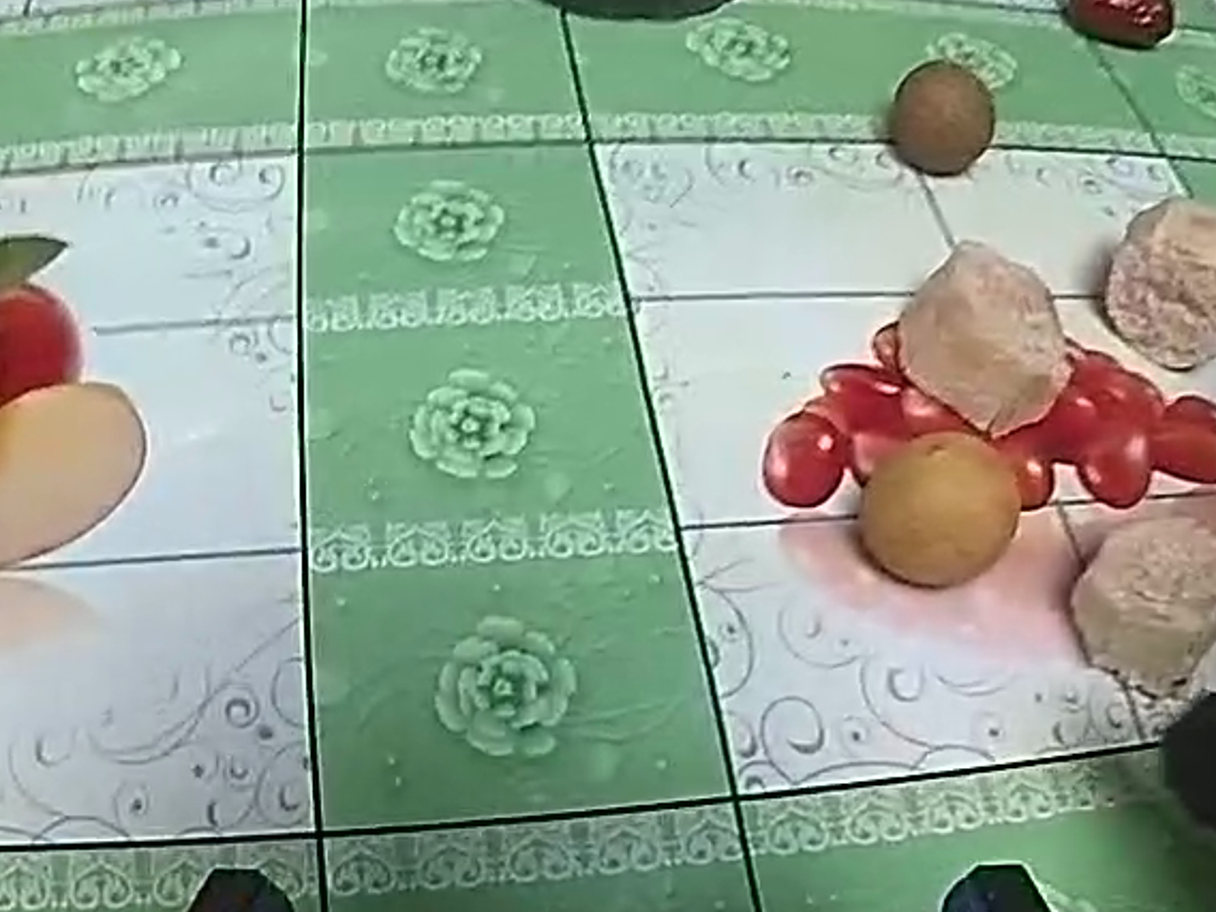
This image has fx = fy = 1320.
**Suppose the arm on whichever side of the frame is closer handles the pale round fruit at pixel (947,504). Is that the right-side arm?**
yes

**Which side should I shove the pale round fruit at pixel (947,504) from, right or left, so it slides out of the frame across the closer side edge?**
left

